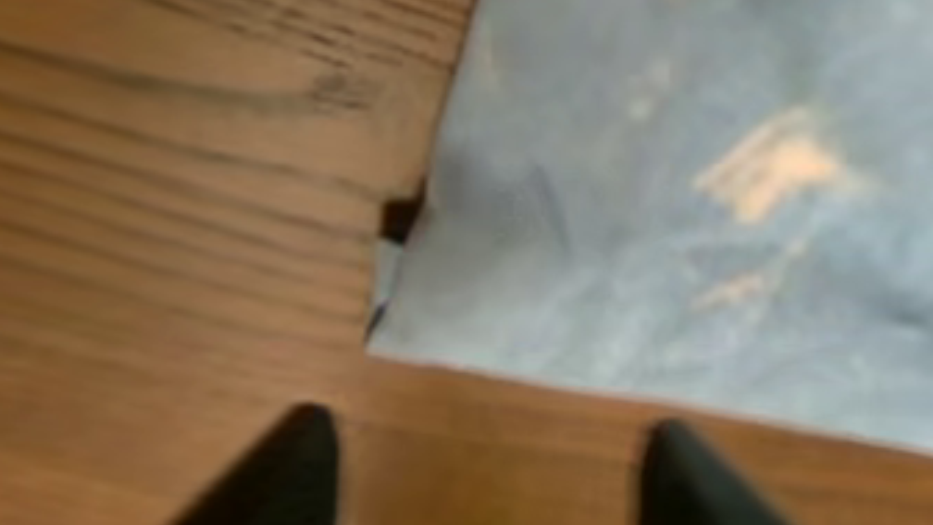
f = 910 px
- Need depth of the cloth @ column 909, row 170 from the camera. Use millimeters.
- Approx. 153 mm
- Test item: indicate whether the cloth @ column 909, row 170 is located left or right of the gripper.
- Right
